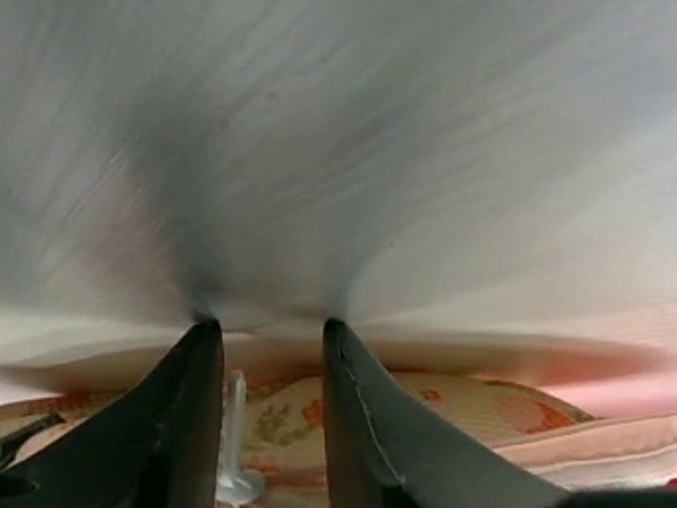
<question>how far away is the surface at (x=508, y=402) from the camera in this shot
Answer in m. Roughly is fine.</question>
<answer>about 0.19m</answer>
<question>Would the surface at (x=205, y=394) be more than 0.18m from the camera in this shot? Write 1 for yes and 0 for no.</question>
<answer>0</answer>
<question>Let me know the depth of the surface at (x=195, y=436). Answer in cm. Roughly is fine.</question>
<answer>about 10cm</answer>
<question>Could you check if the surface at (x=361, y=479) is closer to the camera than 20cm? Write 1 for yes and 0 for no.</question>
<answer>1</answer>
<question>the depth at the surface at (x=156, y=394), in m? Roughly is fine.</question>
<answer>about 0.10m</answer>
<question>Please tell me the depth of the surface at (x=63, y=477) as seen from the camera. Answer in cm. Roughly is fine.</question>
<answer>about 7cm</answer>
